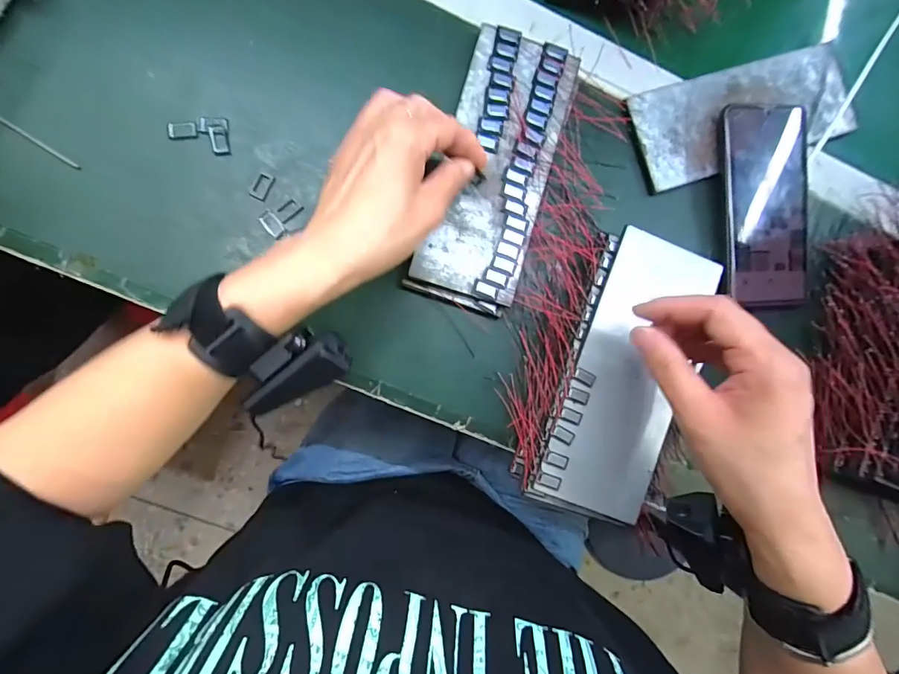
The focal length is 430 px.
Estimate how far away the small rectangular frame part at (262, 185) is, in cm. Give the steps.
Edge pixels: (268, 174), (255, 199)
Real size ≈ 2.1 cm
Size in pixels = √((268 − 255)² + (199 − 174)²) = 28 px
Distance from the camera = focal length × real size ÷ size in pixels = 430 × 2.1 ÷ 28 = 32.2 cm
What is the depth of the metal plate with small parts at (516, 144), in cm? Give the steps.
Edge pixels: (533, 40), (452, 305)
Real size ≈ 21.2 cm
Size in pixels = √((533 − 452)² + (305 − 40)²) = 277 px
Distance from the camera = focal length × real size ÷ size in pixels = 430 × 21.2 ÷ 277 = 32.9 cm
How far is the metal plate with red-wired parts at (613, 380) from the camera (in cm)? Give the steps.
Edge pixels: (670, 241), (576, 511)
Real size ≈ 20.9 cm
Size in pixels = √((670 − 576)² + (511 − 241)²) = 286 px
Distance from the camera = focal length × real size ÷ size in pixels = 430 × 20.9 ÷ 286 = 31.4 cm
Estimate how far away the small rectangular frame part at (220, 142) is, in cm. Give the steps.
Edge pixels: (219, 124), (219, 156)
Real size ≈ 2.3 cm
Size in pixels = 156 − 124 = 32 px
Distance from the camera = focal length × real size ÷ size in pixels = 430 × 2.3 ÷ 32 = 30.9 cm
